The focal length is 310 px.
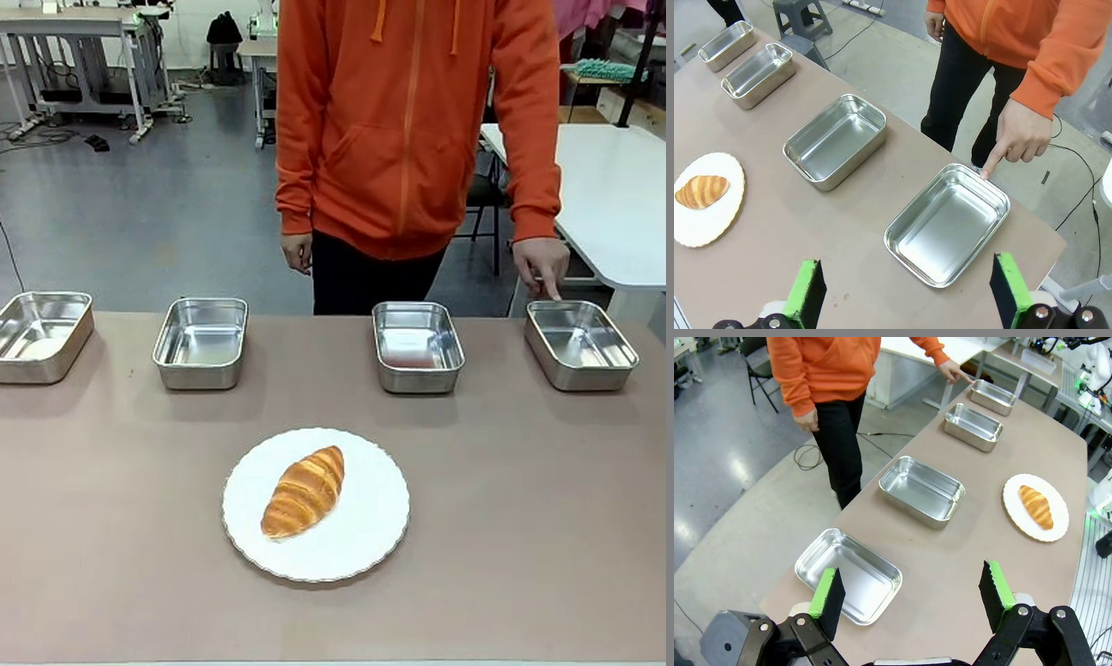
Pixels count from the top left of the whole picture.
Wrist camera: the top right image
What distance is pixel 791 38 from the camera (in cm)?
159.1

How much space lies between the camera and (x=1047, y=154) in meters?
1.537

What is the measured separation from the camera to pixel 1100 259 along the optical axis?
1.205 m

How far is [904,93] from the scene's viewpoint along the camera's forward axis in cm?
189.2

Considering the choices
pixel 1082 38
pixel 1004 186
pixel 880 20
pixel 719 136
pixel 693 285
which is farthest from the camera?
pixel 880 20

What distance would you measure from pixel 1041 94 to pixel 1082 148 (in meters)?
1.361

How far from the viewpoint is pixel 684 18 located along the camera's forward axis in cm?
281.6

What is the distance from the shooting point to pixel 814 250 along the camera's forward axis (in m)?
0.503

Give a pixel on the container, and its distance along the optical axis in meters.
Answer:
[947,222], 0.505 meters

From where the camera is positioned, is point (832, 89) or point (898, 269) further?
point (832, 89)

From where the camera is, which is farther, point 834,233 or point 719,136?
point 719,136

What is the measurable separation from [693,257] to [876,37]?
2.084 meters

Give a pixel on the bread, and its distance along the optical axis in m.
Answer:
(702, 192), 0.554 m

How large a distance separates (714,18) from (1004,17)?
3116 millimetres

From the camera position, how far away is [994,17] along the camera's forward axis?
676mm

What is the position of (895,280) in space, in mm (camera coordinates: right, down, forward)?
(3, 182, 464)

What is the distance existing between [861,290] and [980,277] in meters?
0.191

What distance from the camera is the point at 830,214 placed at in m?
0.535

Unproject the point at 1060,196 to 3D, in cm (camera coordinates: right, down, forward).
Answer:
(85.2, 15.4, 140.5)
